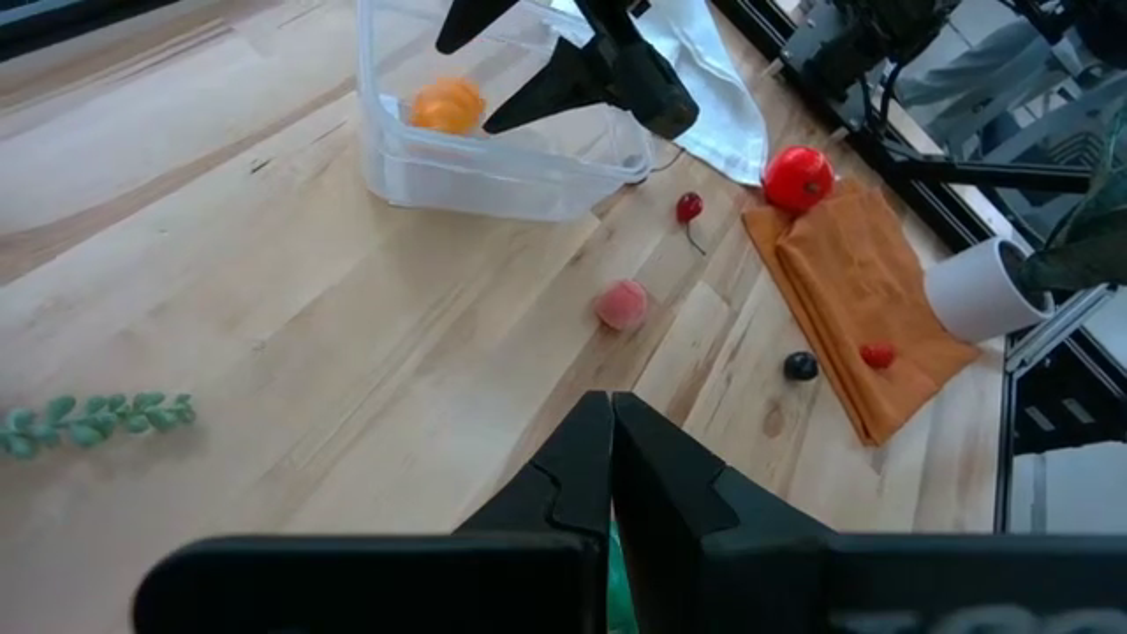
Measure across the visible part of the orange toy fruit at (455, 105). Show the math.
True size ≈ 4.2 cm
Opposite edges: (416, 97), (483, 112)
Size in the image = √((483 − 416)² + (112 − 97)²) = 69 px
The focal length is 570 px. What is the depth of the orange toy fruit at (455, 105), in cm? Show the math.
Distance = focal length × true size ÷ size in the image = 570 × 4.2 ÷ 69 = 34.7 cm
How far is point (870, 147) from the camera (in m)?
0.67
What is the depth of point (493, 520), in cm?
6.1
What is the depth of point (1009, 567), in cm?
3.5
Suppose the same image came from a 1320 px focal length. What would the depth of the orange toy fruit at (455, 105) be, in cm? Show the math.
Distance = focal length × true size ÷ size in the image = 1320 × 4.2 ÷ 69 = 80.3 cm
